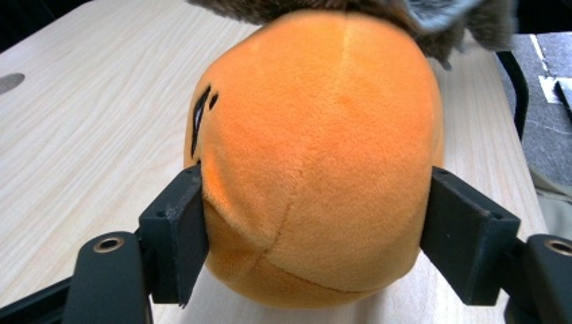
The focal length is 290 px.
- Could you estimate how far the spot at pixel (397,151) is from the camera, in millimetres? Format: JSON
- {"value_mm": 71}
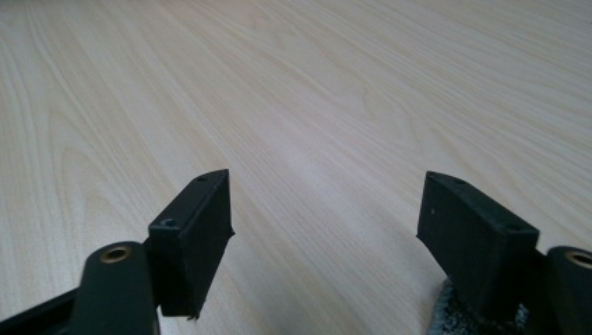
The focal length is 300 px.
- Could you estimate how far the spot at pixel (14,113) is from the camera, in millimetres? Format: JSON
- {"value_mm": 193}
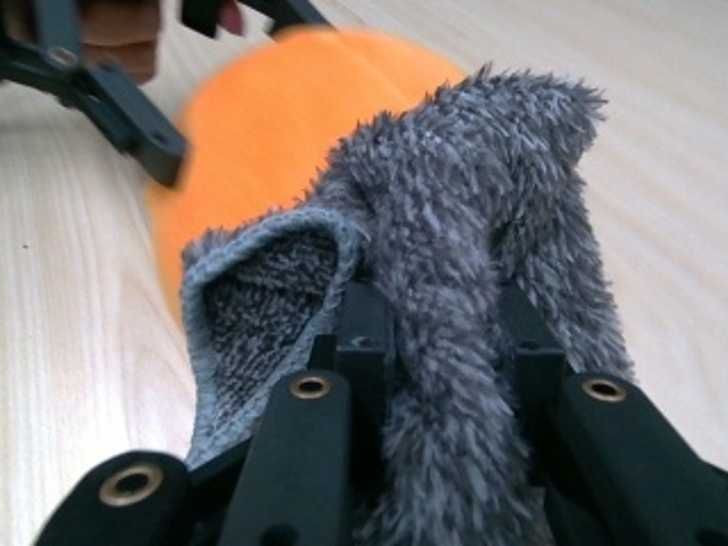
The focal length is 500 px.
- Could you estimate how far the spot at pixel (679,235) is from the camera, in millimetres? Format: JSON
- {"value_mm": 225}
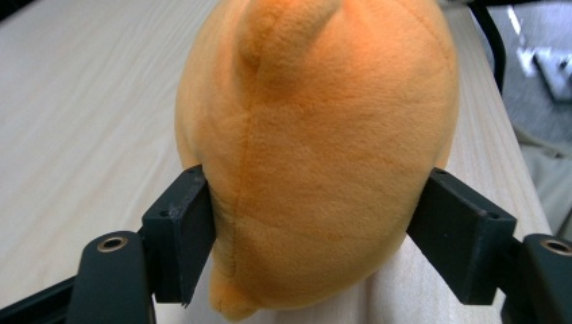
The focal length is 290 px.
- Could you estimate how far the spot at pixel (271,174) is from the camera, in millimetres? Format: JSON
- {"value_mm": 69}
